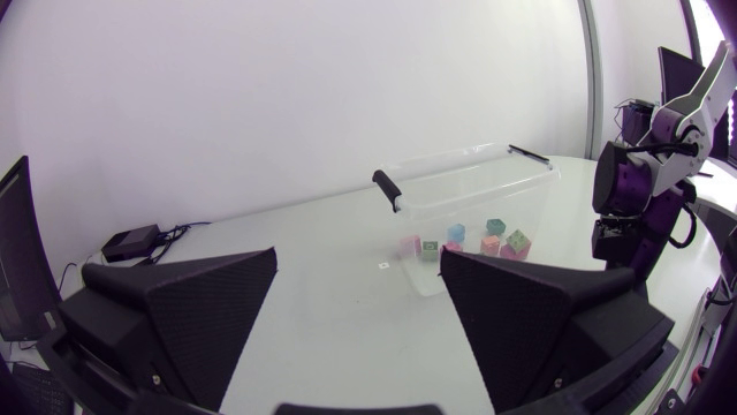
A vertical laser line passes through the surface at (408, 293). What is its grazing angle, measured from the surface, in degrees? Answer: 90°
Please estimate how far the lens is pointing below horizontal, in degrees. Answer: 27°
